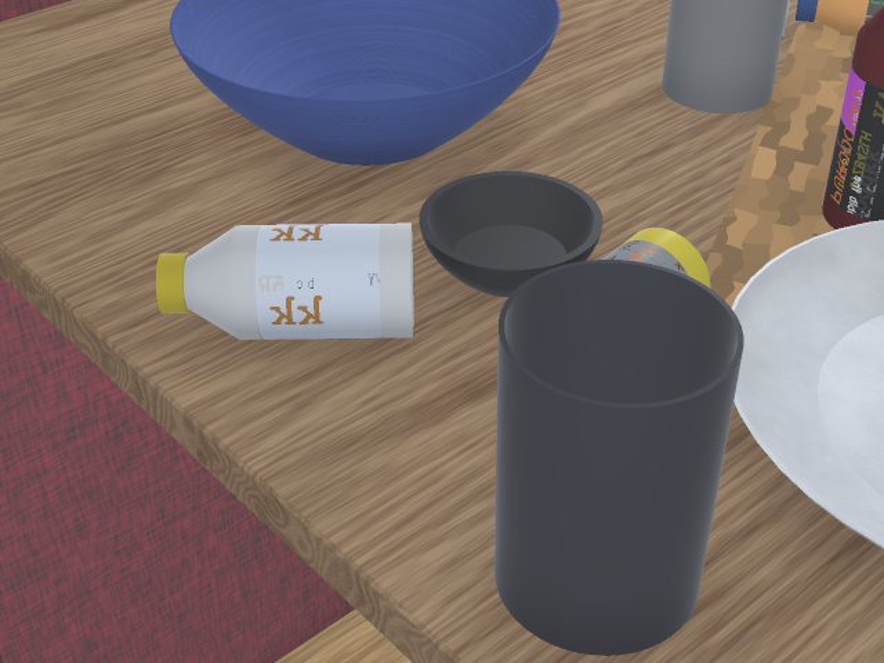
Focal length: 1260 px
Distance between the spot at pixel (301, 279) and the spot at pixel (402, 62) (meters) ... 0.31
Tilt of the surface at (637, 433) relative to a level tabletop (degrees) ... 90
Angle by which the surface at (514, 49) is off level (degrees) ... 49
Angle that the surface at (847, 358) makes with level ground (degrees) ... 0
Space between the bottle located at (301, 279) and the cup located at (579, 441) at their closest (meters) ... 0.12
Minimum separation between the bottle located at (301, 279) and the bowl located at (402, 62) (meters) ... 0.08
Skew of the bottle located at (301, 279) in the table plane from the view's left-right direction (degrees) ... 1
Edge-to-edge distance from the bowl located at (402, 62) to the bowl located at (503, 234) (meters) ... 0.04
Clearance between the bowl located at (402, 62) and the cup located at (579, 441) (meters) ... 0.24
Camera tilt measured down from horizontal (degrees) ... 38
